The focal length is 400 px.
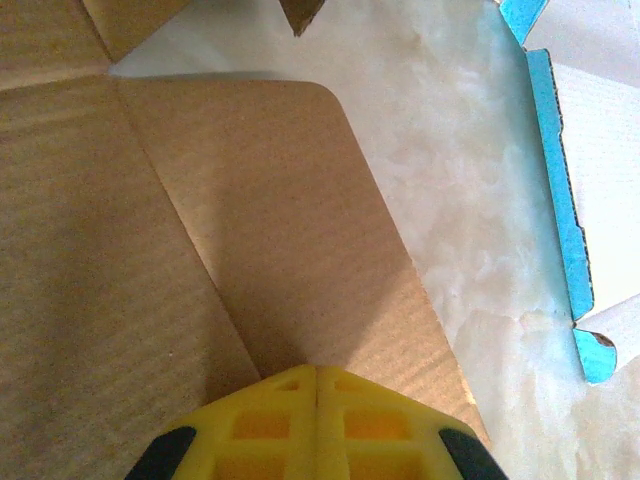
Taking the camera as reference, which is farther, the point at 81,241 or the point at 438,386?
the point at 438,386

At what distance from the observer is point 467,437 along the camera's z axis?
61 mm

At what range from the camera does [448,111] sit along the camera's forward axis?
15.3 cm

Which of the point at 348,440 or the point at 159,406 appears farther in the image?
the point at 159,406

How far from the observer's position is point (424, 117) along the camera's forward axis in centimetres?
14.4

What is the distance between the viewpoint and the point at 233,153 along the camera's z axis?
100mm

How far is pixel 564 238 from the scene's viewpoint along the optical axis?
17.3 cm

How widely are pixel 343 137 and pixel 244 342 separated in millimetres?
66

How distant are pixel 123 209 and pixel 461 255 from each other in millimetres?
112

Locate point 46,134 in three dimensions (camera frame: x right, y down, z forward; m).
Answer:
(-0.054, -0.022, 0.078)

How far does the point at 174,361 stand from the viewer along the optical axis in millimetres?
84

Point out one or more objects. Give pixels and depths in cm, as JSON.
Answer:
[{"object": "carton", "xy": [590, 170], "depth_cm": 21.5}]

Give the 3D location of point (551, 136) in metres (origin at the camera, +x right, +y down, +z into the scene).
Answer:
(0.105, -0.047, 0.172)

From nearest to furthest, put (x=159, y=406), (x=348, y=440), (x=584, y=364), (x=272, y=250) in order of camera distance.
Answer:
(x=348, y=440), (x=159, y=406), (x=272, y=250), (x=584, y=364)

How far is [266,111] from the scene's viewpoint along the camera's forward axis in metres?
0.106

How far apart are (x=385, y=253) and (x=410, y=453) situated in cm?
6.8

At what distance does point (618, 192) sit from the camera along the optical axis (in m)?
0.231

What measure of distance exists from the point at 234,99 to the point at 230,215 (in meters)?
0.031
